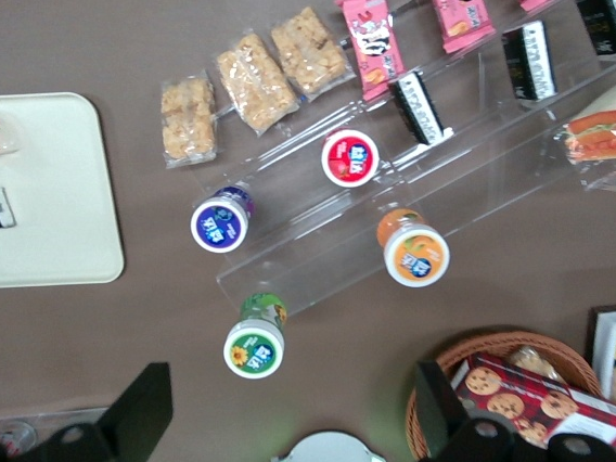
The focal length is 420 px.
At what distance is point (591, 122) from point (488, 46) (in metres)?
0.202

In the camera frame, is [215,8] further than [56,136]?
No

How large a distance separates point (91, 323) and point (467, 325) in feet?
1.885

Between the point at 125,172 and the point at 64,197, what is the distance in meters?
0.095

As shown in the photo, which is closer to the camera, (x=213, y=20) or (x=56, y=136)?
(x=213, y=20)

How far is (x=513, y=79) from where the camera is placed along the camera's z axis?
0.437 m

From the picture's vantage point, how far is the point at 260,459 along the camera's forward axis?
28.00 inches

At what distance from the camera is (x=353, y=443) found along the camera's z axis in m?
0.668

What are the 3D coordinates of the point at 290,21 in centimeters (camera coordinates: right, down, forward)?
(-2.2, -25.6, 50.2)

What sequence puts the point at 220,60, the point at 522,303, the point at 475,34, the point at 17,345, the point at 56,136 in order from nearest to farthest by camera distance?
the point at 475,34 → the point at 220,60 → the point at 56,136 → the point at 522,303 → the point at 17,345

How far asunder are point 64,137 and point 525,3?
0.601 meters

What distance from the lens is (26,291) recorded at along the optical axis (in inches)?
25.00

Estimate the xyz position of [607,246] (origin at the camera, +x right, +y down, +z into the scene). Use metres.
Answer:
(0.440, 0.023, 0.591)

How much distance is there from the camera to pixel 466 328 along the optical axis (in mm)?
634

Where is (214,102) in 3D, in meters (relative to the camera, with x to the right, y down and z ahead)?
(-0.120, -0.166, 0.538)

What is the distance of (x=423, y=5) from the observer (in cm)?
50.9

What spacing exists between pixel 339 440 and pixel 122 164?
532 millimetres

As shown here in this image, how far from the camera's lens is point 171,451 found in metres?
0.711

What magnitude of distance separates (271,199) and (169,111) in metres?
0.172

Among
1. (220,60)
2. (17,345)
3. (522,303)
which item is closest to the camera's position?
(220,60)

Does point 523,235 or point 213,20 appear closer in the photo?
point 213,20

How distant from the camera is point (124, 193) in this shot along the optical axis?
0.590m

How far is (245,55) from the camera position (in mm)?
506
